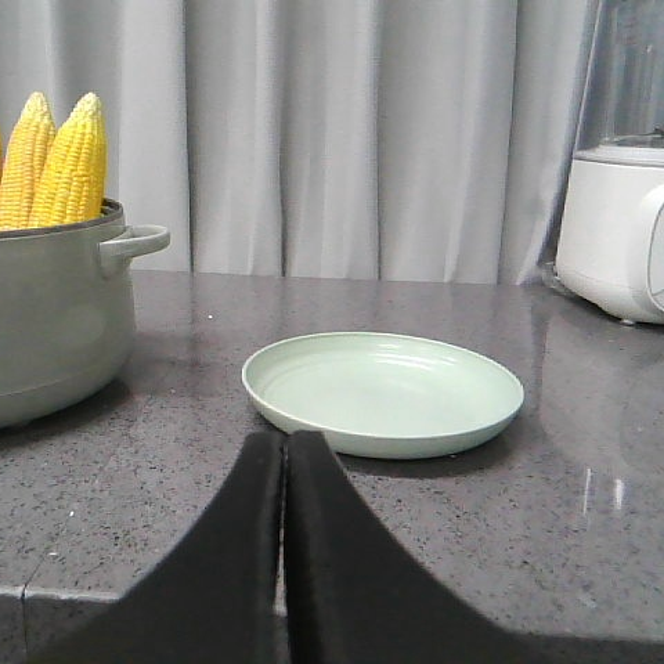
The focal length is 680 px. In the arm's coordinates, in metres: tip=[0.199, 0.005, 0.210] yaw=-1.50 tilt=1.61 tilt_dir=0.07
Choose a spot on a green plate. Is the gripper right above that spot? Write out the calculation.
Green plate: at (382, 390)
Spot straight below the gripper: below the picture
Error right in the picture ≈ 0.080 m
Error up in the picture ≈ 0.367 m
Picture right, in the arm's axes = (cos(yaw), sin(yaw)) = (cos(-1.50), sin(-1.50)) = (0.071, -0.997)
Picture up, in the arm's axes = (-sin(yaw), cos(yaw)) = (0.997, 0.071)
Move = error right × picture right + error up × picture up = 0.080 × (0.071, -0.997) + 0.367 × (0.997, 0.071) = (0.372, -0.054) m
New position = tip + move = (0.199, 0.005) + (0.372, -0.054) = (0.571, -0.049) m
Length of the move = √(0.372² + (-0.054)²) = 0.376 m
Lined up (within 0.02 m)? 0.376 ≥ 0.02, so no
